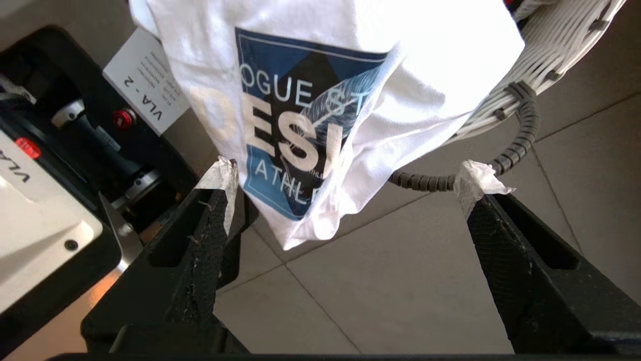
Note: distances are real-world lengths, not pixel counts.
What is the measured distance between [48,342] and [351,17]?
39.4 cm

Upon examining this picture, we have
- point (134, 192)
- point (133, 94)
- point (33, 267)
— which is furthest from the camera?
point (134, 192)

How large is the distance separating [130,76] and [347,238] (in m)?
0.518

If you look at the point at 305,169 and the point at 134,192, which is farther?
the point at 134,192

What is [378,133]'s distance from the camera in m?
0.229

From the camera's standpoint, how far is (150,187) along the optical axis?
50.3cm

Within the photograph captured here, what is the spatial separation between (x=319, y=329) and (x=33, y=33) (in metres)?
0.846

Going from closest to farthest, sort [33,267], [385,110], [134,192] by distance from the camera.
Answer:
[385,110]
[33,267]
[134,192]

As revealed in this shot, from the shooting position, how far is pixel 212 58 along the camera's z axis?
24.4cm

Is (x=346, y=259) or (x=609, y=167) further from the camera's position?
(x=346, y=259)

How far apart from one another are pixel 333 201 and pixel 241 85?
0.373 feet

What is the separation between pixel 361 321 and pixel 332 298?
10.1 centimetres

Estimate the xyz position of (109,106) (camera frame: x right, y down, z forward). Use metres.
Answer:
(-0.285, -0.098, 0.441)

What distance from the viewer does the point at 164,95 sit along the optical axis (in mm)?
410

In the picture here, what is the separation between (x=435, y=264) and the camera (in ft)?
2.379

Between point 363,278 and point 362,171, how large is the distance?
1.941ft

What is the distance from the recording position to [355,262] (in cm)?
76.8

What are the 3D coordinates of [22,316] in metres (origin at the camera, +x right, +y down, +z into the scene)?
(-0.273, 0.125, 0.299)

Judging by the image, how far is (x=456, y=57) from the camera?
8.24 inches

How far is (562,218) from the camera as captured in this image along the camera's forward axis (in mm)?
634

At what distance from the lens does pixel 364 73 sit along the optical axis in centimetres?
19.6

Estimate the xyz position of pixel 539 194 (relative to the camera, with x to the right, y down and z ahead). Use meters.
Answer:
(0.415, 0.029, 0.622)

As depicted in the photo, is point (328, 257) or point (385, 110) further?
point (328, 257)
